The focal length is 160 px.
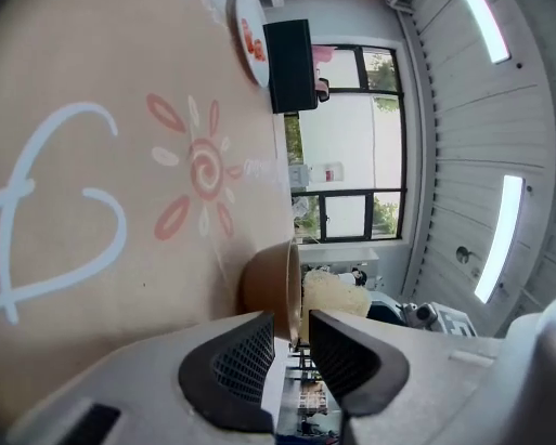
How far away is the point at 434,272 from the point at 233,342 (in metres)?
3.460

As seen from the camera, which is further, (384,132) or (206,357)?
(384,132)

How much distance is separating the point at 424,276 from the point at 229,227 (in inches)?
145.10

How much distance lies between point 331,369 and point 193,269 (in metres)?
0.100

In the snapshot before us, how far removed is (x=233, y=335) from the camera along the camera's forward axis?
0.234 feet

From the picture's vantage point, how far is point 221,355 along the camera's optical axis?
0.057 m

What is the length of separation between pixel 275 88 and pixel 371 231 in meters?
3.119

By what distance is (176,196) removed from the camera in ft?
0.277

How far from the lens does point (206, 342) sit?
2.44 inches

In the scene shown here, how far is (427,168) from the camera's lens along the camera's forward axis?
1.976 meters

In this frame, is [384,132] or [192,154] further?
[384,132]

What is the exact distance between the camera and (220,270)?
124mm

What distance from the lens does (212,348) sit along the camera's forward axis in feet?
0.193

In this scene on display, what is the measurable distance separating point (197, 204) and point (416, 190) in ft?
10.573

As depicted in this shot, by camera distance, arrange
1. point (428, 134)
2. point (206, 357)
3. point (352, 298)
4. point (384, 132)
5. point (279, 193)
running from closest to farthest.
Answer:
1. point (206, 357)
2. point (352, 298)
3. point (279, 193)
4. point (428, 134)
5. point (384, 132)

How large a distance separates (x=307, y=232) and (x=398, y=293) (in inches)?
96.13

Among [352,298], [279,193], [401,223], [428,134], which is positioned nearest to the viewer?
[352,298]

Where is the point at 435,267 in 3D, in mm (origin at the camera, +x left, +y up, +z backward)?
(-2678, -761, -2040)

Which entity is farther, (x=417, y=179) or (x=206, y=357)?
(x=417, y=179)

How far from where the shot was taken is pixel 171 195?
0.081 metres

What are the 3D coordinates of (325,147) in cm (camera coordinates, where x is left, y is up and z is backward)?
(-79.6, 128.8, -260.4)

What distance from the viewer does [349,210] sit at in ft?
9.224

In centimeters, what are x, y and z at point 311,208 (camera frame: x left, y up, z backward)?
(-60.6, 26.0, -292.2)
